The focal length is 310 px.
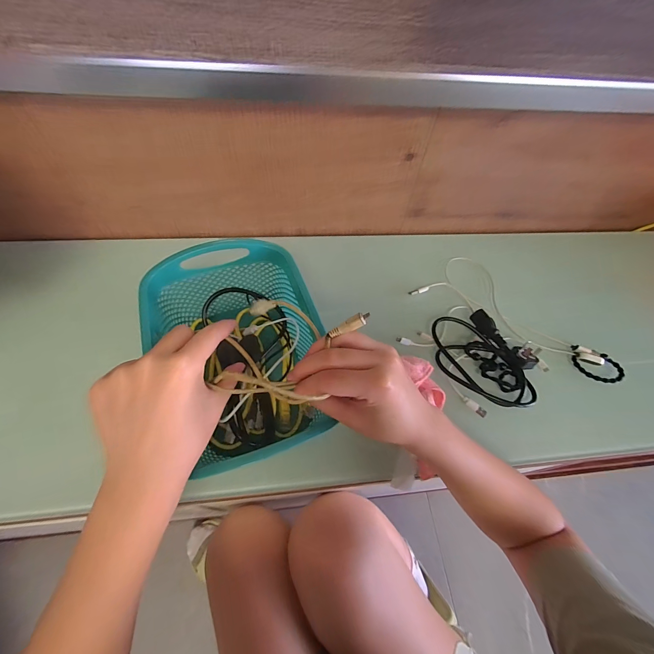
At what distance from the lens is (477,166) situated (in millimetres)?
485

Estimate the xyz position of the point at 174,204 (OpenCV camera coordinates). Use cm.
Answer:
(-23.8, -19.2, 48.9)

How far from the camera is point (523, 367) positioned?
1.417ft

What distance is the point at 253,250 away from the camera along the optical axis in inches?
15.26

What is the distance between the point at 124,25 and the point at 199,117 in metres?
0.10

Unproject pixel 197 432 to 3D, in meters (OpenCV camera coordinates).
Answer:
(-0.092, 0.075, 0.222)

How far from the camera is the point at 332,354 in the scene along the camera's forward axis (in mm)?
233

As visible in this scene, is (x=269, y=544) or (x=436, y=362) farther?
(x=436, y=362)

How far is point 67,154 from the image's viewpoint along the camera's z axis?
40.6 cm

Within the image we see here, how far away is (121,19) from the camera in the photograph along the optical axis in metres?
0.29

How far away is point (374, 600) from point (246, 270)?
0.42 meters

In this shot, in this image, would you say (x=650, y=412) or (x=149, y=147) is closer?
(x=149, y=147)

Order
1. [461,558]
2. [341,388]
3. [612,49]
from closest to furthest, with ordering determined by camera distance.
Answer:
1. [341,388]
2. [612,49]
3. [461,558]

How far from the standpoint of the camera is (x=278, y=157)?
443 mm

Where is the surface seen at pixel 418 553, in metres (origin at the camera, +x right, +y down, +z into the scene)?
(0.223, 0.550, 0.760)

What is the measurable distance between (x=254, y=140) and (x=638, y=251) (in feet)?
2.67

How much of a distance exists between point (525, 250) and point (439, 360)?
0.68 metres

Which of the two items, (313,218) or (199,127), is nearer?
(199,127)

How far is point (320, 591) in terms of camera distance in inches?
13.93

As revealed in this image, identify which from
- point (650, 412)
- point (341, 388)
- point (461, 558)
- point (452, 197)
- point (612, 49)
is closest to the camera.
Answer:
point (341, 388)

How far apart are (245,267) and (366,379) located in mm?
256

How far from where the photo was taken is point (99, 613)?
0.637 ft

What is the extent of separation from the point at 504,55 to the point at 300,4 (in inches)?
8.99
